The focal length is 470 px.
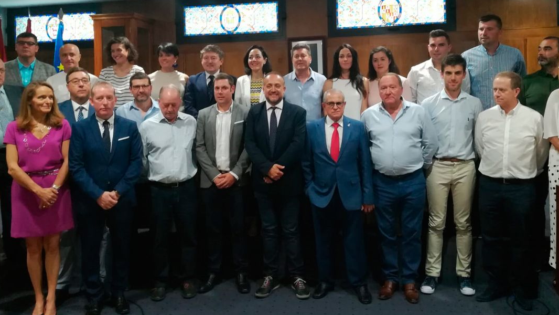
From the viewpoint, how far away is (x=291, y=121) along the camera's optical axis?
3349 millimetres

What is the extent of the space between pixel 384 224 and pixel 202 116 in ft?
5.06

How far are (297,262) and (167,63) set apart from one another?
85.2 inches

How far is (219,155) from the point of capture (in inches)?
136

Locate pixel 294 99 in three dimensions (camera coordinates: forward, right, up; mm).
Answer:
(3856, 127, 476)

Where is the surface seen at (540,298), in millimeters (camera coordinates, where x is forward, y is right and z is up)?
(3197, 1781, -961)

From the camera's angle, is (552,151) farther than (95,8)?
No

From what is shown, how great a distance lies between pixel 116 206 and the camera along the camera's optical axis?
3160 mm

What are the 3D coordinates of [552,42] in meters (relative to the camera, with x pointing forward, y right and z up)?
(3.64, 2.13, 0.90)

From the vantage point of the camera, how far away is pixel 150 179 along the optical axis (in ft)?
11.0

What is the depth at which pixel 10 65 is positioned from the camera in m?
4.38

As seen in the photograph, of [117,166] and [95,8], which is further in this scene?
[95,8]

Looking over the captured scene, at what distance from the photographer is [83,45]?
7544 millimetres

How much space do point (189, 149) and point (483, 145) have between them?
208 cm

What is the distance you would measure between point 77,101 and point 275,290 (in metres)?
2.03

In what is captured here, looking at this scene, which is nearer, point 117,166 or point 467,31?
point 117,166

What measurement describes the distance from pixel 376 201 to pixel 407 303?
727 millimetres

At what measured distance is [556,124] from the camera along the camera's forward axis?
117 inches

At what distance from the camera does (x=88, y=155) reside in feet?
10.1

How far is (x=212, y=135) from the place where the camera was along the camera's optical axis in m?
3.44

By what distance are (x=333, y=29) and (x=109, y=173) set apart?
15.6 feet
